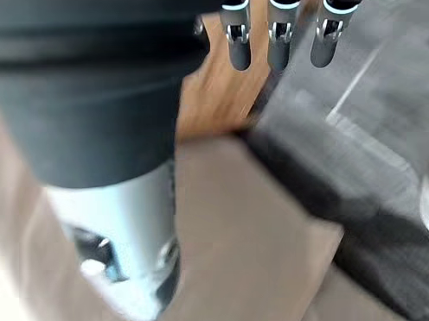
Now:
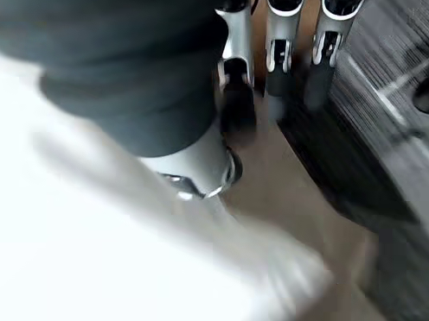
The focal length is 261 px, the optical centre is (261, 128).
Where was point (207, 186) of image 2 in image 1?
[137, 259]
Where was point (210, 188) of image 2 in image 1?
[143, 259]
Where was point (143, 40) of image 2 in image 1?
on the gripper
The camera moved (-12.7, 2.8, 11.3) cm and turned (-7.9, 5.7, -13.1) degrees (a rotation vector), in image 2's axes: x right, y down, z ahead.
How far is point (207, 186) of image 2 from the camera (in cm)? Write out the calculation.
Match in image 1: (137, 259)
Lens distortion: small
Corrected for the turn = (137, 259) rotated by (7.9, -5.7, 13.1) degrees = (88, 189)
Disparity in x = 88 − 207 = -119 px
Pixels from centre = 88 − 261 = -173 px
Depth = (focal length × move right − pixels from centre × move ahead) ÷ disparity = (261 × (-12.7) − (-173) × 11.3) ÷ (-119) = (-3314.7 − (-1954.9)) ÷ (-119) = -1359.8 ÷ (-119) = 11.4 cm
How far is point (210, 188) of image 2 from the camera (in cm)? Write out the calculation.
Match in image 1: (143, 259)
Lens distortion: small
Corrected for the turn = (143, 259) rotated by (7.9, -5.7, 13.1) degrees = (94, 190)
Disparity in x = 94 − 210 = -116 px
Pixels from centre = 94 − 261 = -167 px
Depth = (focal length × move right − pixels from centre × move ahead) ÷ disparity = (261 × (-12.7) − (-167) × 11.3) ÷ (-116) = (-3314.7 − (-1887.1)) ÷ (-116) = -1427.6 ÷ (-116) = 12.3 cm
